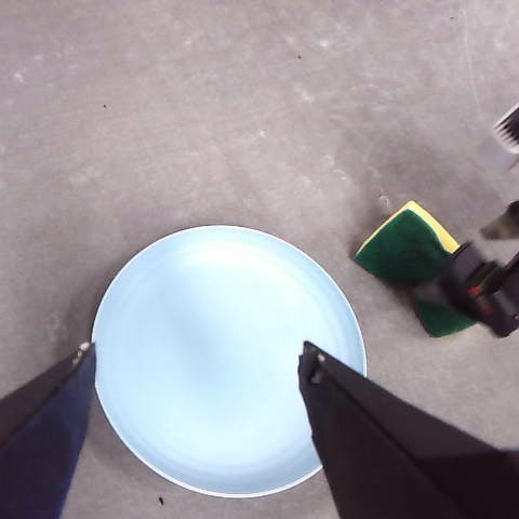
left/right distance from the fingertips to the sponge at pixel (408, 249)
Close to 165mm to the right.
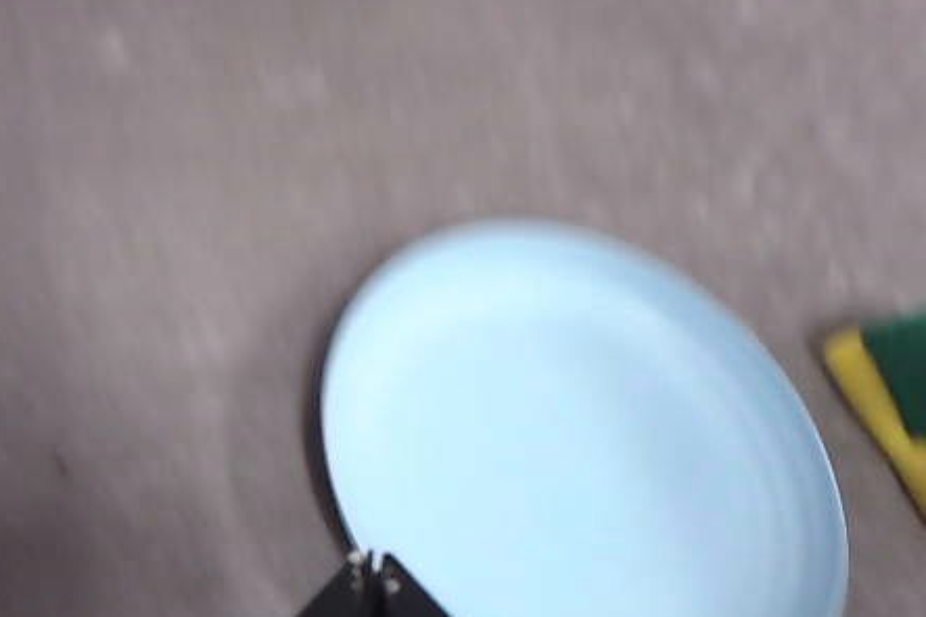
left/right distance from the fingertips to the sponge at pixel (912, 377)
Close to 219mm to the right.
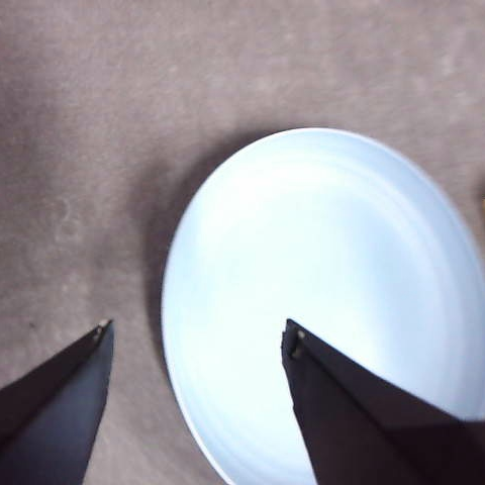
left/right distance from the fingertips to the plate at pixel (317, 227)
Close to 69mm to the right.
